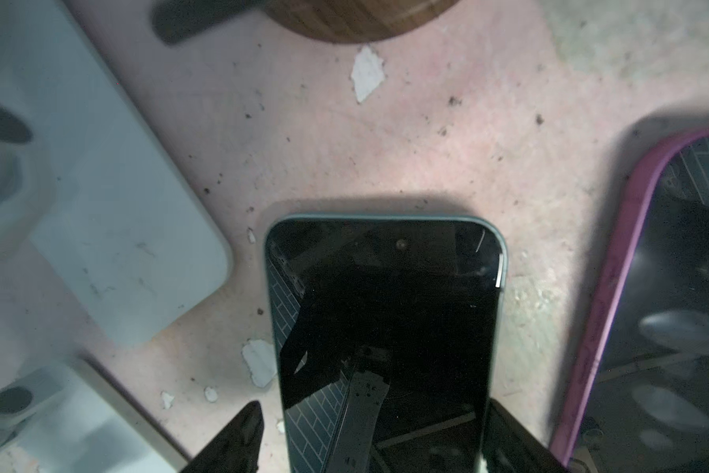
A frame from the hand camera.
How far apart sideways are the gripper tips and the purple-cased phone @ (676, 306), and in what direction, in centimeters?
Looks like 7.8 centimeters to the right.
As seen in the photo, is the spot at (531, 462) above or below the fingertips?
In the photo, the spot at (531, 462) is below the fingertips.
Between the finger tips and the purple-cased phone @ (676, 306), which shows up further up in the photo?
The purple-cased phone @ (676, 306) is further up in the photo.
